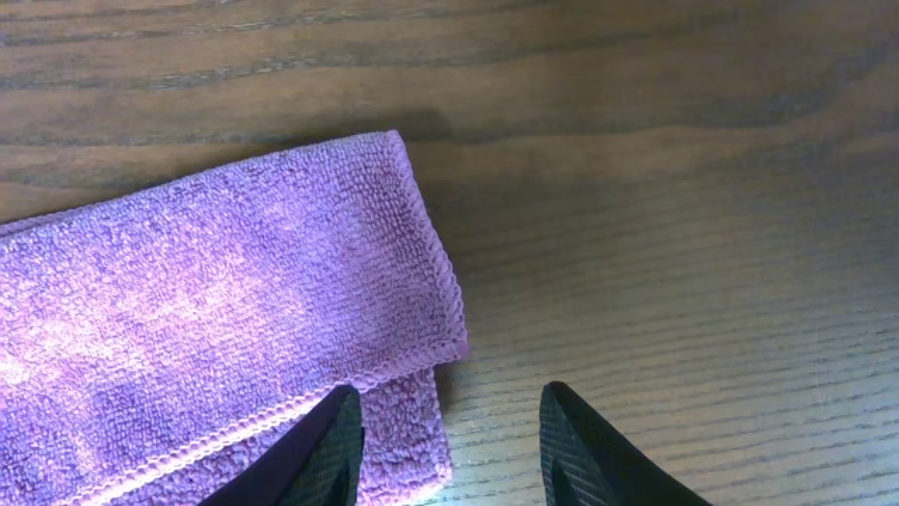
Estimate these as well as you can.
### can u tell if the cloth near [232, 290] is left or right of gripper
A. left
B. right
A

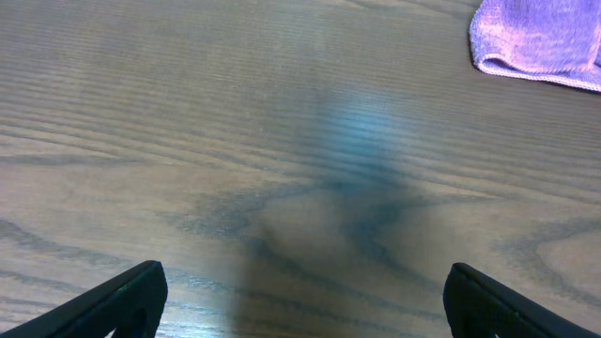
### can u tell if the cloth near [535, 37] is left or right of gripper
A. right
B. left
A

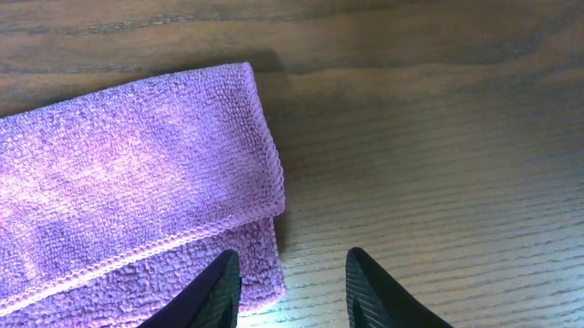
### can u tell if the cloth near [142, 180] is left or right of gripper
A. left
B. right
A

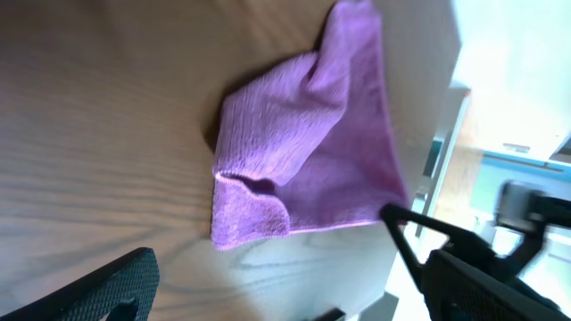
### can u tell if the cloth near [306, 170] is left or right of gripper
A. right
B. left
A

